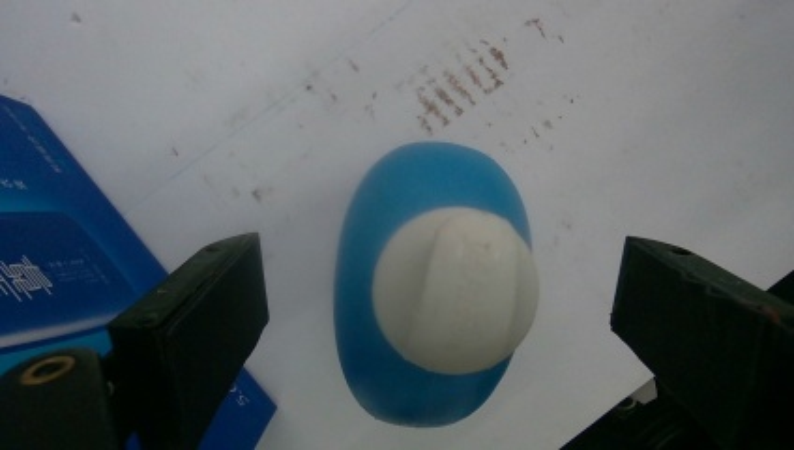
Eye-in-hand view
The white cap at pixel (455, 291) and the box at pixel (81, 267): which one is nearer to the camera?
The white cap, it seems.
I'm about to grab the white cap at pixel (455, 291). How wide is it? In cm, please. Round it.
It measures about 3 cm.
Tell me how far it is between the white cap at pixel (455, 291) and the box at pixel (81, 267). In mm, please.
Looks like 202 mm.
